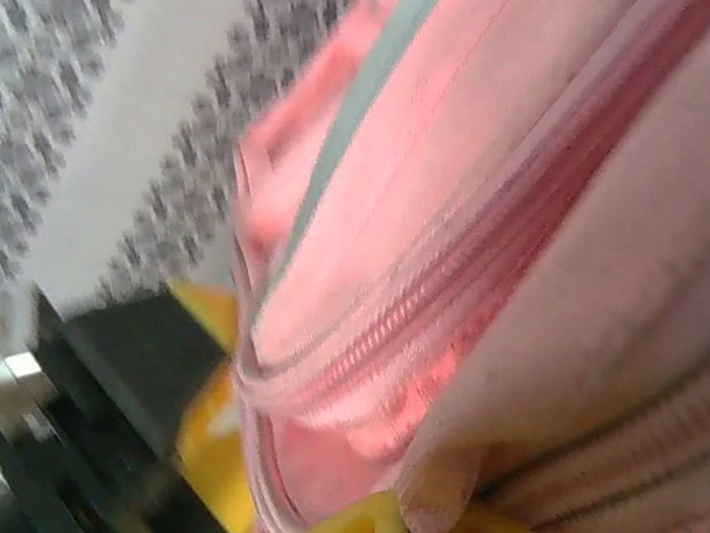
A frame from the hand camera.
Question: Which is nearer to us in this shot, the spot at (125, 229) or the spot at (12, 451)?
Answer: the spot at (12, 451)

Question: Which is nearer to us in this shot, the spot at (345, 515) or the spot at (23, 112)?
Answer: the spot at (345, 515)

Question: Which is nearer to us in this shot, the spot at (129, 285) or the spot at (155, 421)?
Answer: the spot at (155, 421)

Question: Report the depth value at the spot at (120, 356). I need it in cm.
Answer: 21.4 cm

